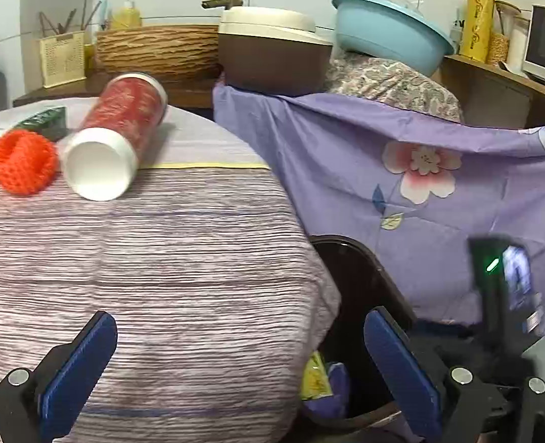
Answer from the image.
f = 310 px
The range offset of the woven basket at pixel (159, 48) beyond the striped table at pixel (138, 279) is 397 mm.
Judging by eye, the bin at pixel (361, 274) is 500 mm from the camera.
The camera depth at the brown-and-white pot at pixel (270, 46) is 536 mm.
Of the white cap at pixel (118, 136) and the purple flowered sheet at pixel (492, 187), nearest the camera position is the white cap.
In camera coordinates, the green packet at pixel (43, 122) has a depth of 299 mm.
Measured point to point, the blue basin at pixel (385, 31) and the brown-and-white pot at pixel (270, 46) are 303 mm apart.
The distance from the camera to the blue basin at pixel (385, 31) exceeds that to point (58, 278) by 430 mm.
